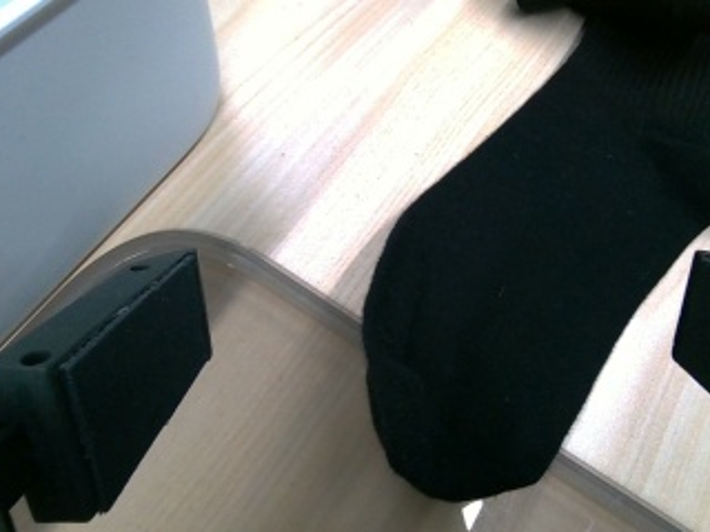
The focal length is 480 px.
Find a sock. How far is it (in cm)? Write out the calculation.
Position in the image: (533, 247)
Edges: (471, 153), (648, 287)
Apparent size = √((648 − 471)² + (287 − 153)²) = 222 px
True size ≈ 8.0 cm
Depth = focal length × true size / apparent size = 480 × 8.0 / 222 = 17.3 cm
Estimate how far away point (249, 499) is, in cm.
12.9
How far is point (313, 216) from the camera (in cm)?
16.1
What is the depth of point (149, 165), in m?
0.14
